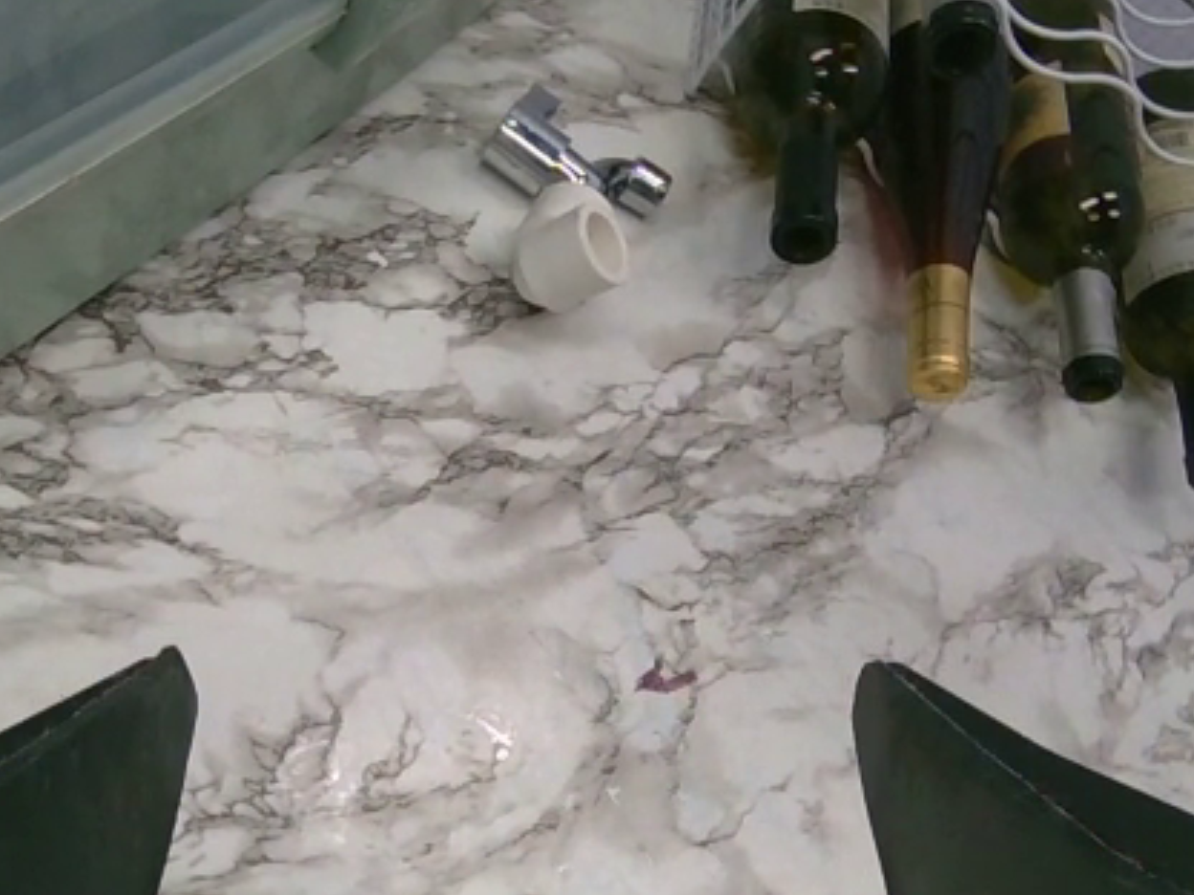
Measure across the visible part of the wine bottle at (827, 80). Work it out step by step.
True span ~ 6.6 cm
Endpoints: (744, 64), (880, 91)
Apparent span = sqrt((880 - 744)**2 + (91 - 64)**2) = 139 px
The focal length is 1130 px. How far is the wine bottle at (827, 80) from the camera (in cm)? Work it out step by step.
Distance from the camera = focal length * true span / apparent span = 1130 * 6.6 / 139 = 53.7 cm
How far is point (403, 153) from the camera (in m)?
0.474
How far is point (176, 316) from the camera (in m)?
0.393
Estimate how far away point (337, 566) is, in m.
0.383
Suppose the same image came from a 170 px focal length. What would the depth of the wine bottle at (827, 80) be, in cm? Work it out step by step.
Distance from the camera = focal length * true span / apparent span = 170 * 6.6 / 139 = 8.1 cm
